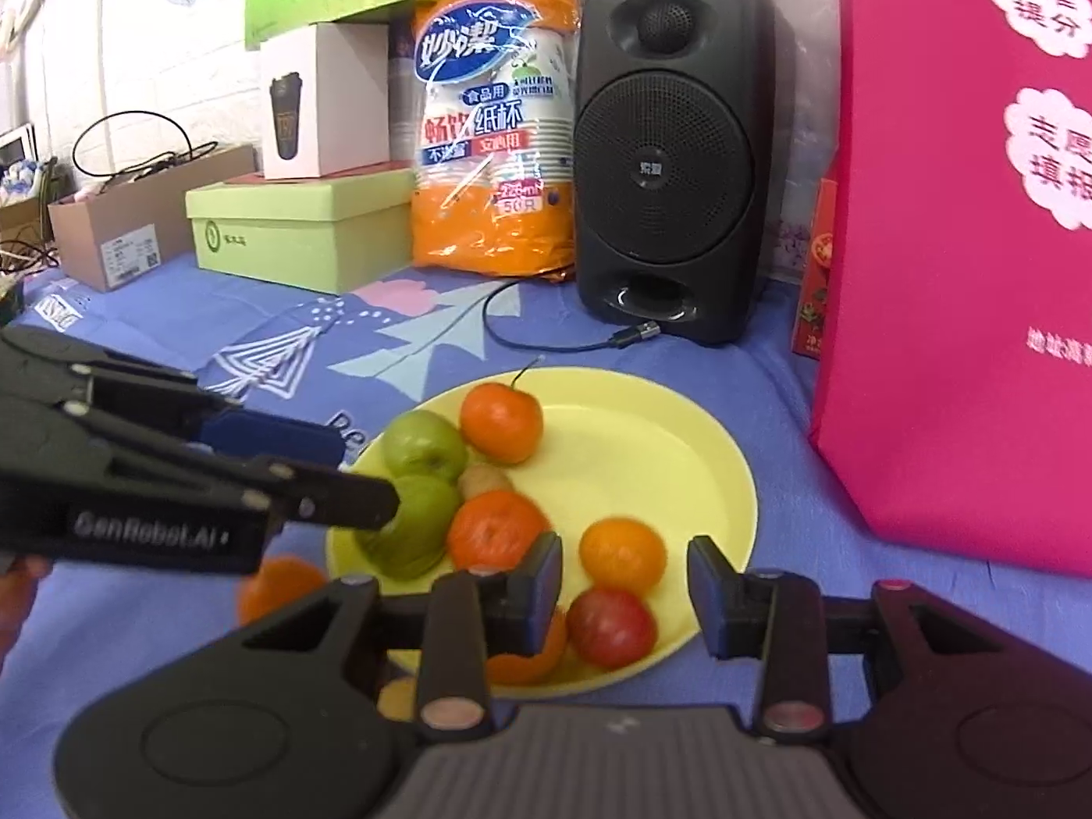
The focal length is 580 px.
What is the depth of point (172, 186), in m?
0.522
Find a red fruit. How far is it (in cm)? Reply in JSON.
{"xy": [612, 628], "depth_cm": 18.0}
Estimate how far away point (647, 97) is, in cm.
30.3
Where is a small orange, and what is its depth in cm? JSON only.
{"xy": [620, 548], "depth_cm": 20.3}
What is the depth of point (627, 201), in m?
0.340
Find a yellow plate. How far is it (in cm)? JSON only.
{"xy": [691, 452], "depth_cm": 27.8}
